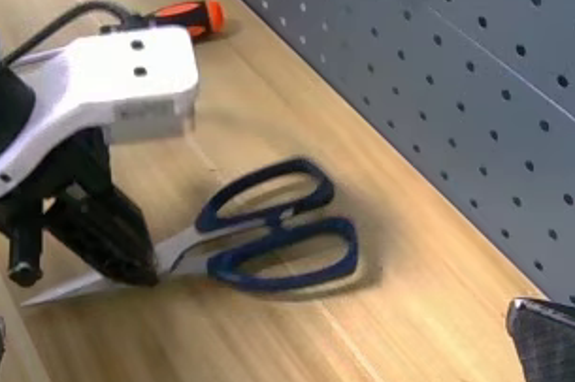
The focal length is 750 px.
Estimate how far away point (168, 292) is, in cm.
39.8
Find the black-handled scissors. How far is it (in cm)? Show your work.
Location: (274, 222)
Endpoints: (158, 271), (312, 220)
Size in the image = √((312 - 158)² + (271 - 220)²) = 162 px
Actual size ≈ 8.8 cm
Depth = focal length × actual size / size in the image = 750 × 8.8 / 162 = 40.7 cm
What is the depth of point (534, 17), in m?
0.299
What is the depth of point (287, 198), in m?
0.425
